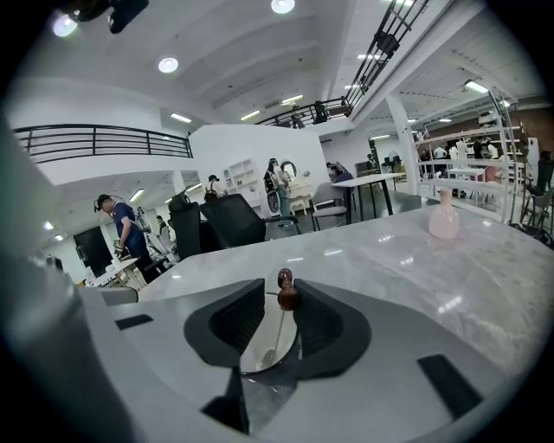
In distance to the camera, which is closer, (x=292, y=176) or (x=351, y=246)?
(x=351, y=246)

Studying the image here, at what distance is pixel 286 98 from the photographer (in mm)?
5464

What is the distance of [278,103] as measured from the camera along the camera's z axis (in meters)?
5.820

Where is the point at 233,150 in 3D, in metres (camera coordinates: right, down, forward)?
(-1.244, -1.933, 3.330)

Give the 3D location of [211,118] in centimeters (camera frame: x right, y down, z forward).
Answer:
(-331.7, -507.6, 521.5)

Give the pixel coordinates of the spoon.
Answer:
(288, 298)

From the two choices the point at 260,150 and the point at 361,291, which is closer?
the point at 361,291

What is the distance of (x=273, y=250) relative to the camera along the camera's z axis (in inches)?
15.79

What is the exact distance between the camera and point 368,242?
10.89 inches

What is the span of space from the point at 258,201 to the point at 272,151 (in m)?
1.352

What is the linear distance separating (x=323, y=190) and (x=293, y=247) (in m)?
1.623

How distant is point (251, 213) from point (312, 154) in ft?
8.960

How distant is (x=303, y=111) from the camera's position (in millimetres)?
4253

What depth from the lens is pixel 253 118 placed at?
6.570 m

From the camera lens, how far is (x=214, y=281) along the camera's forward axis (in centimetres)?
32.2

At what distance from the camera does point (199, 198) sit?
6.221m

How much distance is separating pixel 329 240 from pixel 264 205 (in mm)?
3224
